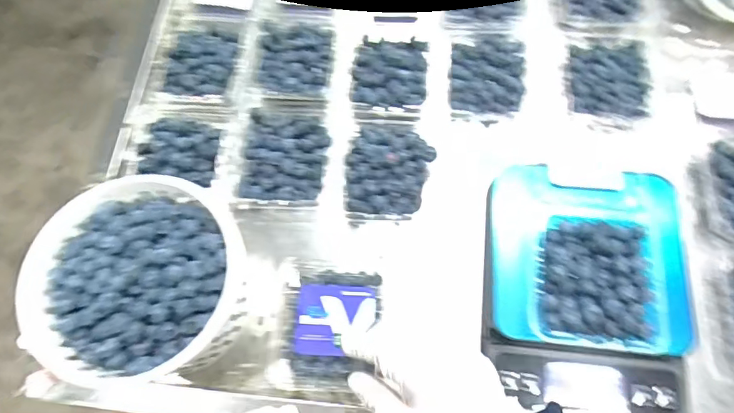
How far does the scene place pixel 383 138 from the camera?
56.1 cm

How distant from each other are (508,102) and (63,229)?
0.476m

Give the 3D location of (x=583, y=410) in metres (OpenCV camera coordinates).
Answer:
(0.202, 0.191, 0.465)

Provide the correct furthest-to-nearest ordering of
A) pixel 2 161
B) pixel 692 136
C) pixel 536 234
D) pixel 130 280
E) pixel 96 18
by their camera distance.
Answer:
pixel 96 18 → pixel 2 161 → pixel 692 136 → pixel 536 234 → pixel 130 280

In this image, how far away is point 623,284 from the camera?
0.449 metres

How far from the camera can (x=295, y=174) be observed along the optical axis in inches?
21.42

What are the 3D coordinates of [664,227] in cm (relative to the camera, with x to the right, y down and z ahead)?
(29.0, 2.0, 48.4)

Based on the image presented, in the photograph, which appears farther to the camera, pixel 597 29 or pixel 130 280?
pixel 597 29

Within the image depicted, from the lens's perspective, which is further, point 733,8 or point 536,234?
point 733,8

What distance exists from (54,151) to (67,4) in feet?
1.964

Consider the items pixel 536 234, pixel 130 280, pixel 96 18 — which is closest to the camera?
pixel 130 280

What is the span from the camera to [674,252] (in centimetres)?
48.0

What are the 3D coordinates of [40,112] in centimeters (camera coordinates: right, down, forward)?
(-105.1, -30.3, 160.4)

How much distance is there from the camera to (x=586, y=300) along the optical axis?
45.1cm

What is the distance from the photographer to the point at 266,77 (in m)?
0.597

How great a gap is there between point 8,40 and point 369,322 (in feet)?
6.413

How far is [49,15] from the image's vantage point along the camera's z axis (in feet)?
5.878

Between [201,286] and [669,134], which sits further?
[669,134]

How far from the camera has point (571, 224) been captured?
1.549 feet

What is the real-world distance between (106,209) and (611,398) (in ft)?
1.617

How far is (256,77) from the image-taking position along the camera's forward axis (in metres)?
0.606

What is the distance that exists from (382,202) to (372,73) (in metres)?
0.157

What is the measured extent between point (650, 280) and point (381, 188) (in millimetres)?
269
